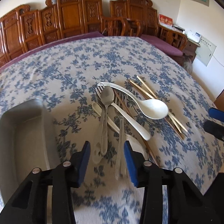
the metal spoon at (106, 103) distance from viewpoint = 22 cm
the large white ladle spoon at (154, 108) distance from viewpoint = 22 cm
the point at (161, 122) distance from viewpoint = 21 cm
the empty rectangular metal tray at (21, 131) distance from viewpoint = 17 cm
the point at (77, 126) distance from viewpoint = 19 cm
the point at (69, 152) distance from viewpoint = 16 cm
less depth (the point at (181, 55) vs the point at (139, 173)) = the point at (139, 173)
